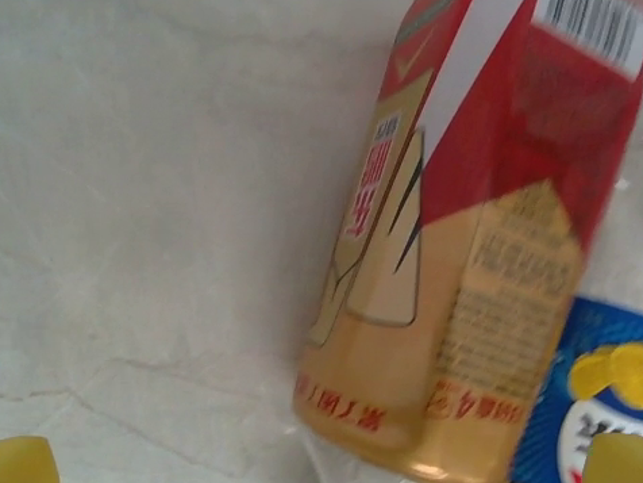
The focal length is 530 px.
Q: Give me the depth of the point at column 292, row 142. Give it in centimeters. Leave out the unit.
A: 17.8
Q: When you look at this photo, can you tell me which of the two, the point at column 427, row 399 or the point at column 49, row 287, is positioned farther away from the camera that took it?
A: point at column 49, row 287
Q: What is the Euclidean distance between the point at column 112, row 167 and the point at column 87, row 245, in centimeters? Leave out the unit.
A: 2.5
